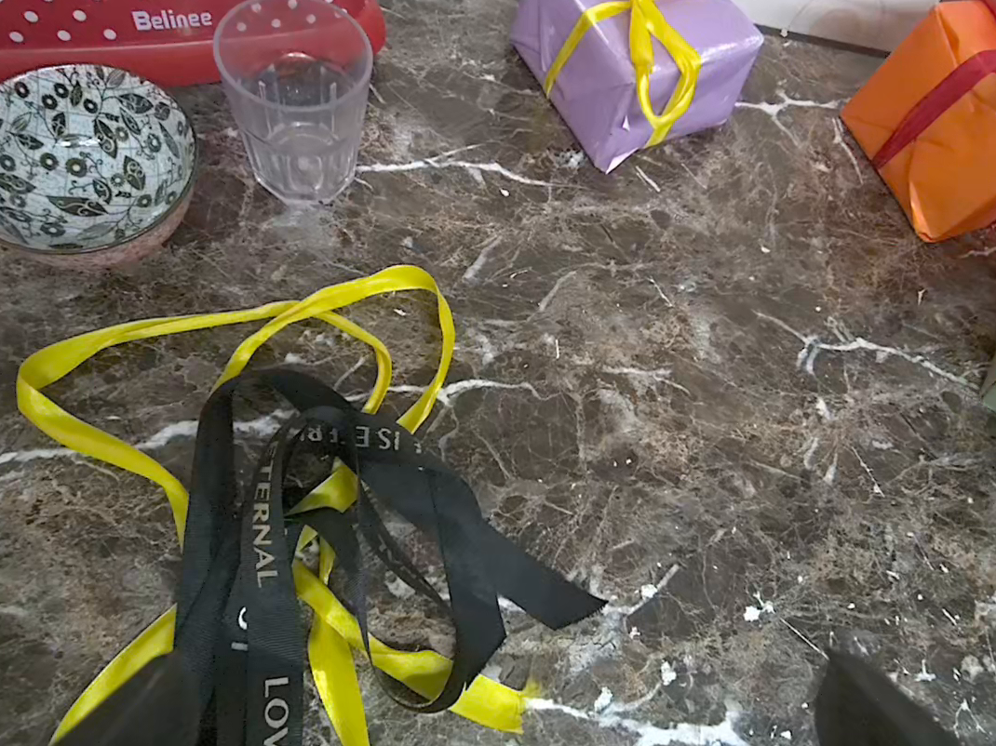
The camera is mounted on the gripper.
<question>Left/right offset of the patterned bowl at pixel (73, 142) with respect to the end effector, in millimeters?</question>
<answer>Maybe 252 millimeters to the left.</answer>
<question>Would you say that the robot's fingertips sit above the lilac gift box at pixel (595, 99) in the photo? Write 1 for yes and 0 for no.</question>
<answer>0.</answer>
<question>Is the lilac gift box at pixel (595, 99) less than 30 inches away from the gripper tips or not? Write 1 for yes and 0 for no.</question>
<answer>1</answer>
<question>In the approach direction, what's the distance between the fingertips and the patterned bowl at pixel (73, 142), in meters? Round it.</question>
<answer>Approx. 0.31 meters.</answer>
